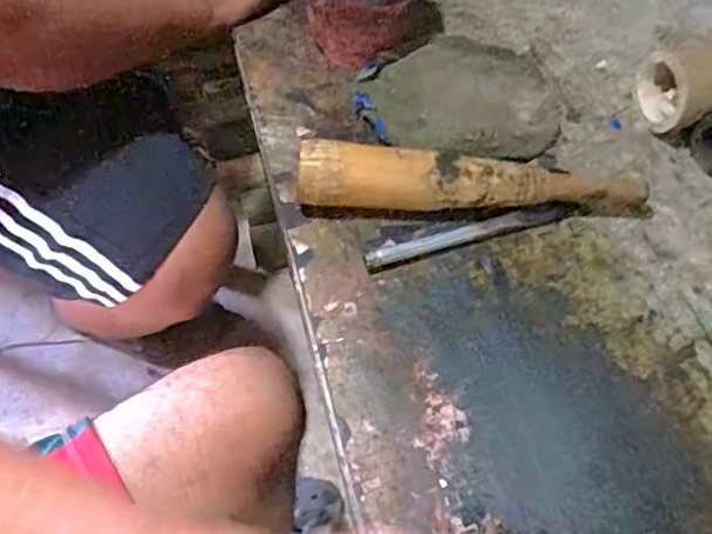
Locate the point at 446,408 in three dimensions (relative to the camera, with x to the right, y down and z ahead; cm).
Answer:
(6.2, 9.8, 45.6)

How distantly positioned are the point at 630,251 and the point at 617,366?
4.21 inches

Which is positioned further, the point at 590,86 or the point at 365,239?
the point at 590,86

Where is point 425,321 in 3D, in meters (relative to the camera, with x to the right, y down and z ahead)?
(0.051, 0.040, 0.488)

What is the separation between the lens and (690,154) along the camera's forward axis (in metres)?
0.59

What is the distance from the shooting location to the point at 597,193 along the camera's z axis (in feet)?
1.75

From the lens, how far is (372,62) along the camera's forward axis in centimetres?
61.4

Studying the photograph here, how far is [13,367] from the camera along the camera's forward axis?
103.5 cm

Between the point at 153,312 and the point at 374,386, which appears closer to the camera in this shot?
the point at 374,386

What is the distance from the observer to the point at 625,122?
0.61 meters

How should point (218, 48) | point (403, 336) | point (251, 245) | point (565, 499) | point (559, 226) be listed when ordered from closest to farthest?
point (565, 499), point (403, 336), point (559, 226), point (218, 48), point (251, 245)

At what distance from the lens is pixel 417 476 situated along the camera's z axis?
16.98 inches

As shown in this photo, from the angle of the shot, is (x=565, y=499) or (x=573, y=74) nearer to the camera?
(x=565, y=499)

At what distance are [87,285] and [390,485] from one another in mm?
357

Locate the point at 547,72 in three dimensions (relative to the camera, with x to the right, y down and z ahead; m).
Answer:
(0.185, -0.188, 0.639)

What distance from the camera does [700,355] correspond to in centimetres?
48.8

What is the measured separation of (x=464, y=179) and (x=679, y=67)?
0.750 feet

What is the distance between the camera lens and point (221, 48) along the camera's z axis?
25.16 inches

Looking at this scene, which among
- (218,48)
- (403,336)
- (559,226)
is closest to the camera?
(403,336)

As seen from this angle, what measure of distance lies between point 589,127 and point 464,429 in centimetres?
31.9

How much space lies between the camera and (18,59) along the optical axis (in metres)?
0.54

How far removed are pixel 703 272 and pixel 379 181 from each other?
272 millimetres
